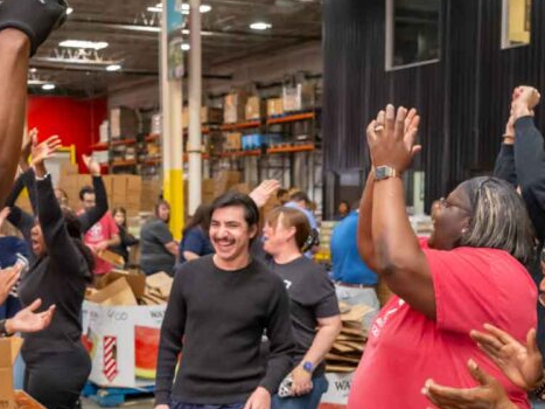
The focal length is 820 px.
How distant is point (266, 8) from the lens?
18887 millimetres

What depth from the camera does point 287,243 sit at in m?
4.32

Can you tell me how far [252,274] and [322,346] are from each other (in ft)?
2.20

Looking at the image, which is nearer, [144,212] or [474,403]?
[474,403]

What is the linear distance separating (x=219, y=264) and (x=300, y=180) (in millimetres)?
16811

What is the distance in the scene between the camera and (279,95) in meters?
23.7

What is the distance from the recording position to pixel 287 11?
63.0 ft

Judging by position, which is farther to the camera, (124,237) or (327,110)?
(327,110)

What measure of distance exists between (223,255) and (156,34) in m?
17.9

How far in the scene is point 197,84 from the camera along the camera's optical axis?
1169cm

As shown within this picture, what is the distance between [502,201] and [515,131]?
144cm

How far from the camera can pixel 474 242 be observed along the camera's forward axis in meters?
2.47

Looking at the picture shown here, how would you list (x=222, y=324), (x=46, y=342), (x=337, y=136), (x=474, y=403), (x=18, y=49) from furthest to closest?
1. (x=337, y=136)
2. (x=46, y=342)
3. (x=222, y=324)
4. (x=474, y=403)
5. (x=18, y=49)

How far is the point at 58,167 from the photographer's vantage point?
27.0 m

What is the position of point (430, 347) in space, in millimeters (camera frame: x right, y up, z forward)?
(436, -401, 2334)

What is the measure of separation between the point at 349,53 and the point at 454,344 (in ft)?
45.8

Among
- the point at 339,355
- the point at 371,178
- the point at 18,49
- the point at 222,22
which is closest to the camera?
the point at 18,49

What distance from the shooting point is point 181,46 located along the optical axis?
10456 mm

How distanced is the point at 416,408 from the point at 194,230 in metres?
5.14

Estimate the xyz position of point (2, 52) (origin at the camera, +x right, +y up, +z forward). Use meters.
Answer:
(-0.44, 0.25, 1.33)

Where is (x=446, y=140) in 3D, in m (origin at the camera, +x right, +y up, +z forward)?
(2.80, 1.01, 13.96)

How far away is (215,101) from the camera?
25.5 metres

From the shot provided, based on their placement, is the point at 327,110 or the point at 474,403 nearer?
the point at 474,403
